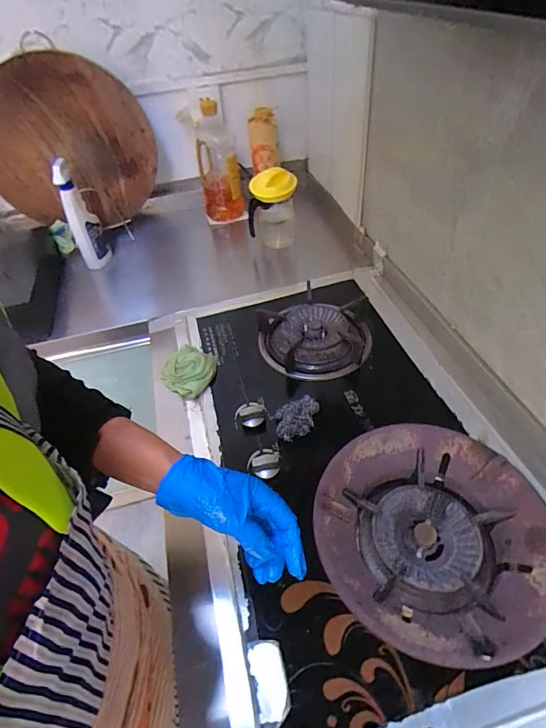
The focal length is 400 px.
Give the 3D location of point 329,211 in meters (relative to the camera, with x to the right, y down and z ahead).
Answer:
(0.155, -0.414, 1.098)

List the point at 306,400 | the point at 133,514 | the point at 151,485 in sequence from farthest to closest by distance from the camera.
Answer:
1. the point at 133,514
2. the point at 306,400
3. the point at 151,485

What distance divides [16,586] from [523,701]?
0.460 metres

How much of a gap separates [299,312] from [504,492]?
0.444 meters

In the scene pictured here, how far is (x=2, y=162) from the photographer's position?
3.223ft

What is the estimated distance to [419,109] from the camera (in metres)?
0.774

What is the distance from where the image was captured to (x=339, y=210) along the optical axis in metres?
1.081

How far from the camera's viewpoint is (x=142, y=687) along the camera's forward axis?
18.51 inches

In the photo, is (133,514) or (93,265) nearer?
(93,265)

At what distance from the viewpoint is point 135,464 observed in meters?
0.358

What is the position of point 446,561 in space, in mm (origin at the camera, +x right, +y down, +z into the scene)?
(196, 224, 456)

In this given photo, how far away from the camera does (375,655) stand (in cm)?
42.1

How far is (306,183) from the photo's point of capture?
1.170 meters

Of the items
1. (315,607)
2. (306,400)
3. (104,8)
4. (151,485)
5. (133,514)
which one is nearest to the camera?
(151,485)

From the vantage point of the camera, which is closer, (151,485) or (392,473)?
(151,485)

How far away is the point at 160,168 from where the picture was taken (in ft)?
3.775

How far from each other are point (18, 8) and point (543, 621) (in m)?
1.427

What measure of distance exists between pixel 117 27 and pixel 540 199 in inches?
41.17

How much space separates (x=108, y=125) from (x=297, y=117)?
48.2 cm

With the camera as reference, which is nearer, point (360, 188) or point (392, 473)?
point (392, 473)

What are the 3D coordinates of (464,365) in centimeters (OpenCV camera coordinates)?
(32.2, 0.3, 68.0)

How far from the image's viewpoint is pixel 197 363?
0.699 m

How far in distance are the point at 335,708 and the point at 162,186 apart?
1.224 metres
